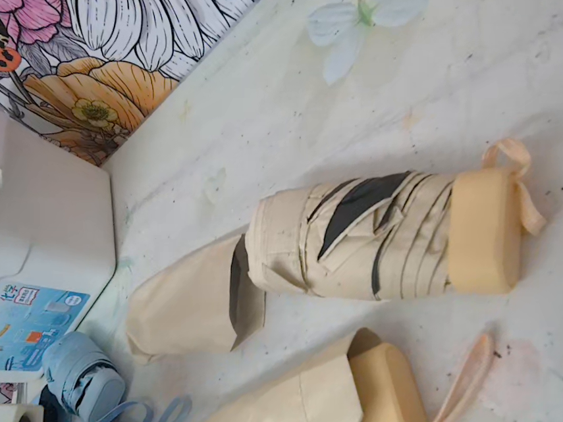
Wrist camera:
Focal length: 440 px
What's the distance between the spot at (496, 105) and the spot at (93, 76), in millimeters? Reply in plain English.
Somewhere around 530 mm.
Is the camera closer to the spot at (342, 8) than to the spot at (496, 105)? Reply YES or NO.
NO
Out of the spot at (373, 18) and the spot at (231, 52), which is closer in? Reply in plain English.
The spot at (373, 18) is the nearer one.
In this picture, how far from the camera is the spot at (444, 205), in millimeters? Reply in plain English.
Roughly 212 mm.
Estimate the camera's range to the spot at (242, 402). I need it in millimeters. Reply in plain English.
Its depth is about 260 mm.
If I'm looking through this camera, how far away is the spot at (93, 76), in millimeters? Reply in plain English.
Depth: 609 mm.
